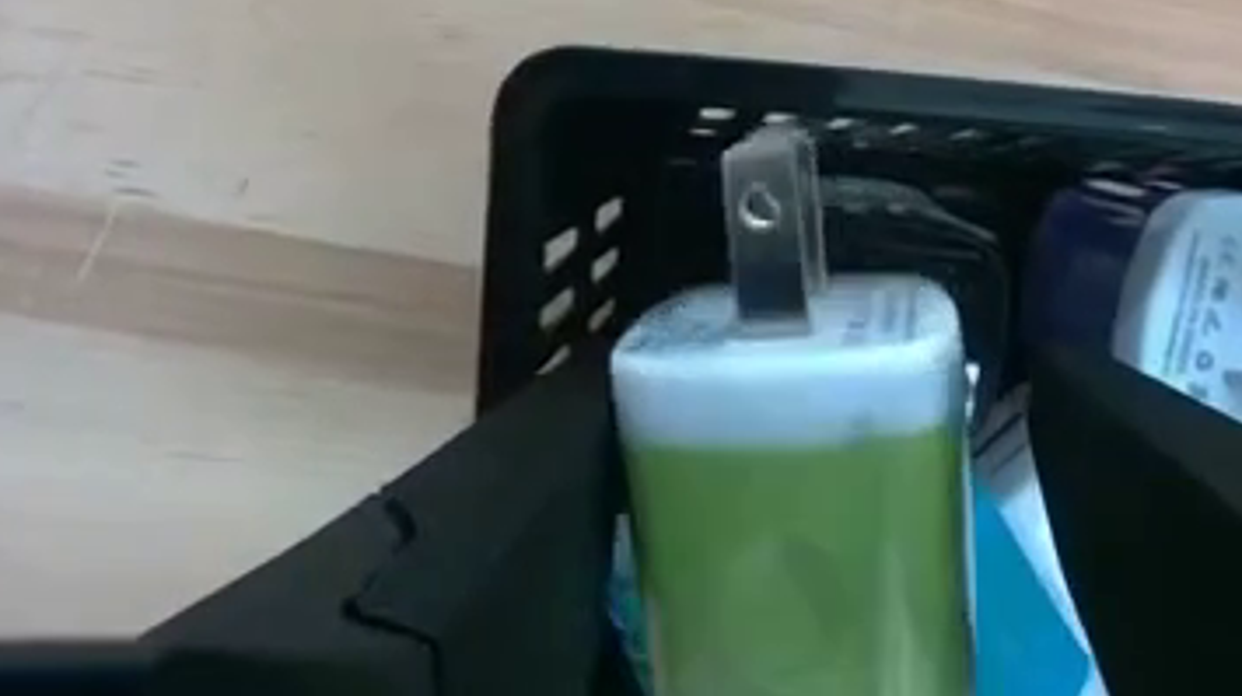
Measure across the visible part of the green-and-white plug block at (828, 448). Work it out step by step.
True span ≈ 2.7 cm
Opposite edges: (626, 470), (967, 434)
Span in the image = √((967 - 626)² + (470 - 434)²) = 343 px
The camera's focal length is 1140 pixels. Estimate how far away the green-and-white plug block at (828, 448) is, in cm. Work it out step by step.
Distance = focal length × true span / span in the image = 1140 × 2.7 / 343 = 9.0 cm
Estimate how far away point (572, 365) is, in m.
0.099
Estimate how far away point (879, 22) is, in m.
0.165
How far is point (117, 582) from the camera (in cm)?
17.4
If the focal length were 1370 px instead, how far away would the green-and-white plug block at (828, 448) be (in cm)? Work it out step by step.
Distance = focal length × true span / span in the image = 1370 × 2.7 / 343 = 10.8 cm
